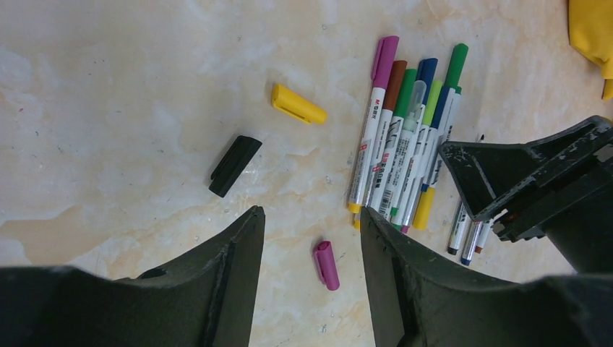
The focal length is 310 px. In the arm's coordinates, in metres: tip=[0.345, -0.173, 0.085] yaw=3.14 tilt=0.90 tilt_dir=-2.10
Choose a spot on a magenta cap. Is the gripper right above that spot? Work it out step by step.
Magenta cap: at (388, 43)
Where the gripper would land: (254, 191)
Error right in the picture ≈ 0.105 m
Error up in the picture ≈ 0.107 m
Picture right, in the arm's axes = (cos(yaw), sin(yaw)) = (cos(3.14), sin(3.14)) = (-1.000, 0.002)
Picture up, in the arm's axes = (-sin(yaw), cos(yaw)) = (-0.002, -1.000)
Move = error right × picture right + error up × picture up = 0.105 × (-1.000, 0.002) + 0.107 × (-0.002, -1.000) = (-0.105, -0.107) m
New position = tip + move = (0.345, -0.173) + (-0.105, -0.107) = (0.240, -0.280) m
Distance to move = √((-0.105)² + (-0.107)²) = 0.150 m
Lined up (within 0.02 m)? 0.150 ≥ 0.02, so no
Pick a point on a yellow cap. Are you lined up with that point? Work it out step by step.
Yellow cap: at (290, 103)
Where the gripper would land: (254, 191)
Error right in the picture ≈ 0.020 m
Error up in the picture ≈ 0.057 m
Picture right, in the arm's axes = (cos(yaw), sin(yaw)) = (cos(3.14), sin(3.14)) = (-1.000, 0.002)
Picture up, in the arm's axes = (-sin(yaw), cos(yaw)) = (-0.002, -1.000)
Move = error right × picture right + error up × picture up = 0.020 × (-1.000, 0.002) + 0.057 × (-0.002, -1.000) = (-0.020, -0.057) m
New position = tip + move = (0.345, -0.173) + (-0.020, -0.057) = (0.325, -0.230) m
Distance to move = √((-0.020)² + (-0.057)²) = 0.060 m
Lined up (within 0.02 m)? 0.060 ≥ 0.02, so no
